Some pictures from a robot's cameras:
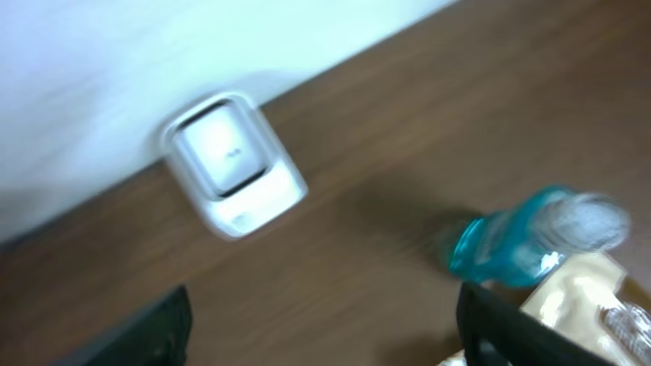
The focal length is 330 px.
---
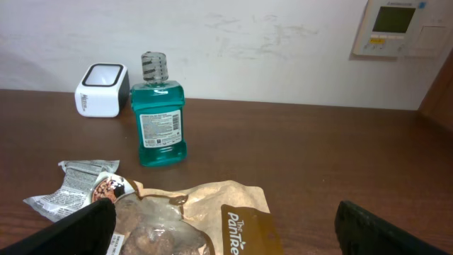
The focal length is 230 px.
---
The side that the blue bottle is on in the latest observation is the left.
